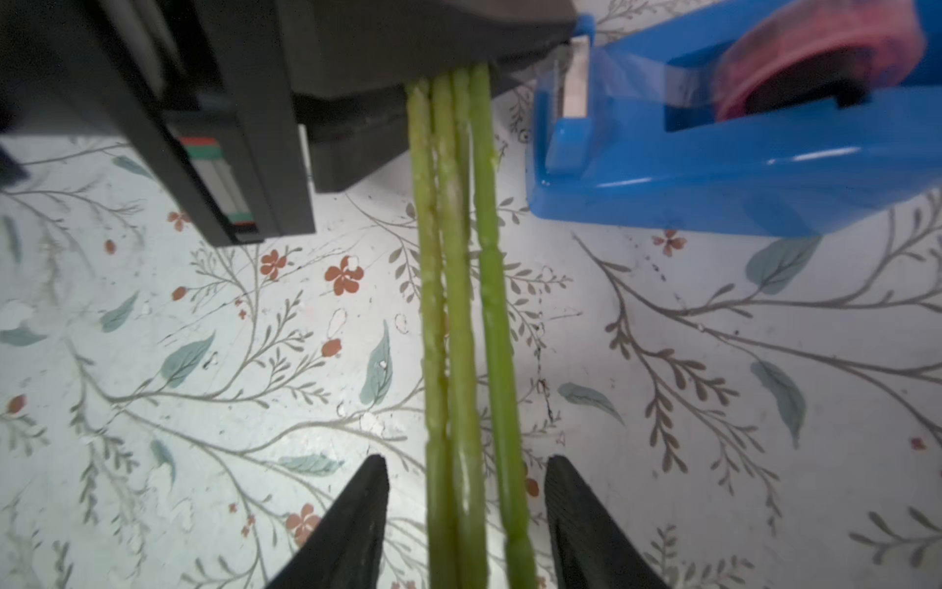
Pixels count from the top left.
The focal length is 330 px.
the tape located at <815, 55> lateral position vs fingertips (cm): right: 8.1
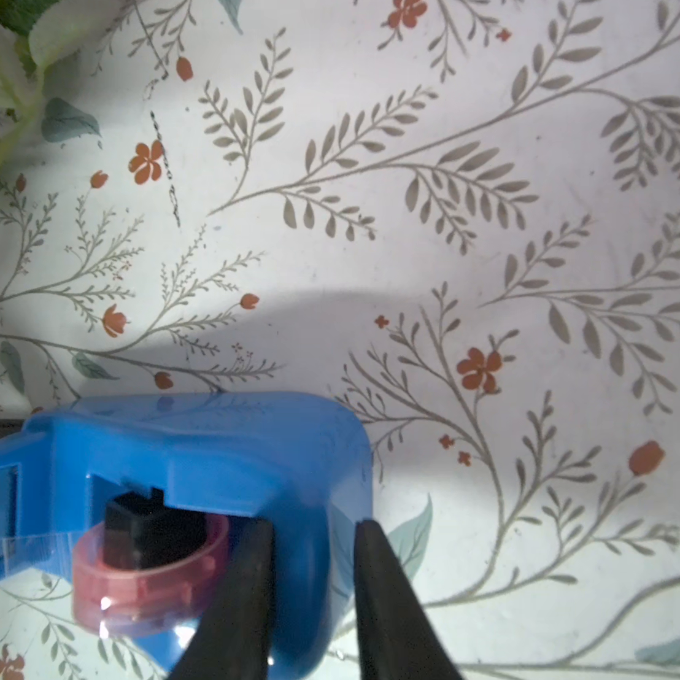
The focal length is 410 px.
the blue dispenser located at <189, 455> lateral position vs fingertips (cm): left: 3.0
